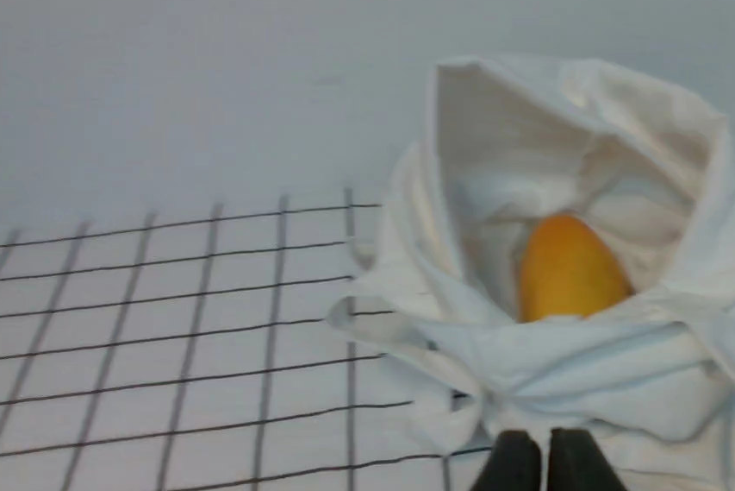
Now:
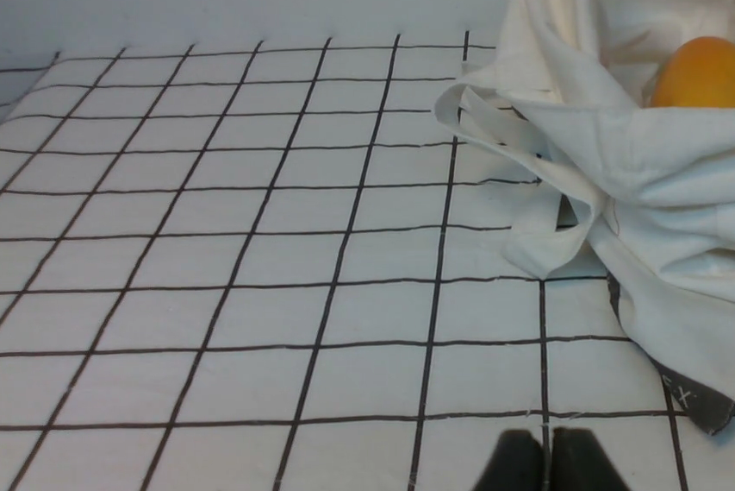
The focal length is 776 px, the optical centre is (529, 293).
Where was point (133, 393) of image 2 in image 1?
out of view
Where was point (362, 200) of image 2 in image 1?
[271, 386]
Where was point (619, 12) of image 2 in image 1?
[481, 187]
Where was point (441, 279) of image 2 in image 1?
[354, 464]
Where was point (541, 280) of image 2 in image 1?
[444, 457]
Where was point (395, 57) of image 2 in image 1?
[283, 223]
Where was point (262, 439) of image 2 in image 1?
out of view
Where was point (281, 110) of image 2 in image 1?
[182, 292]
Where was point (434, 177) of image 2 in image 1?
[336, 353]
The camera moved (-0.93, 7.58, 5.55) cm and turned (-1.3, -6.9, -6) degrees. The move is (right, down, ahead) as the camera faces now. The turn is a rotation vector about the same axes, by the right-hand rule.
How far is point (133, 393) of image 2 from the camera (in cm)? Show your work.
Match in image 1: out of view, so can't triangulate
Estimated depth ≈ 30.4 cm
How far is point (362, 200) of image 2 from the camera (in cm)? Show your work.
Match in image 1: (271, 386)
Lens distortion: small
Corrected for the turn = (271, 386) rotated by (1.3, 6.9, 6) degrees = (365, 344)
Shift in y = 344 − 200 = 144 px
Pixels from centre = 344 − 293 = 51 px
Depth = (focal length × move down − pixels from centre × move ahead) / shift = (776 × 7.58 − 51 × 5.55) / 144 = (5882.08 − 283.05) / 144 = 5599.03 / 144 = 38.9 cm
